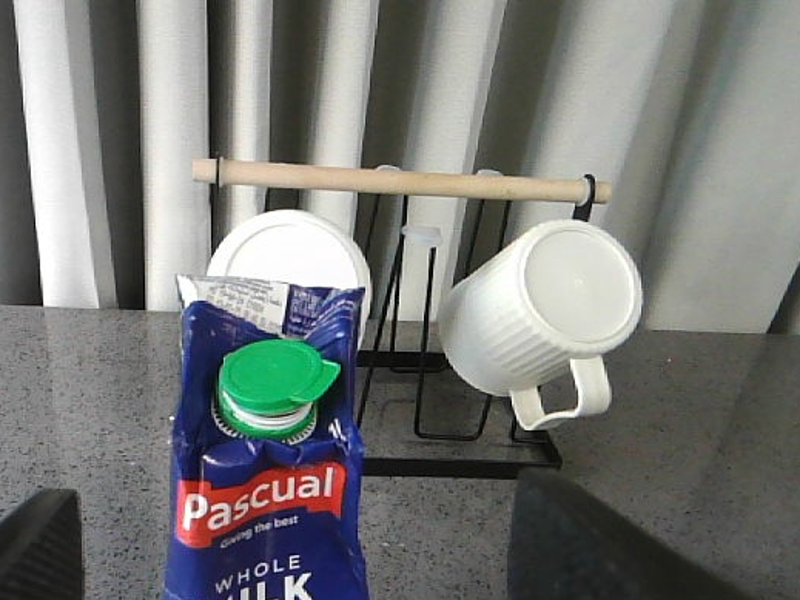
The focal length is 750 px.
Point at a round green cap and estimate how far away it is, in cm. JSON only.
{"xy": [273, 377], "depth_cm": 21.5}
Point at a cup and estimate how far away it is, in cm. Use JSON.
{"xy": [554, 301], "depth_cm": 38.9}
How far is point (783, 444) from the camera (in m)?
0.54
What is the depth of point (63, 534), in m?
0.10
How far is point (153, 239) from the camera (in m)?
0.59
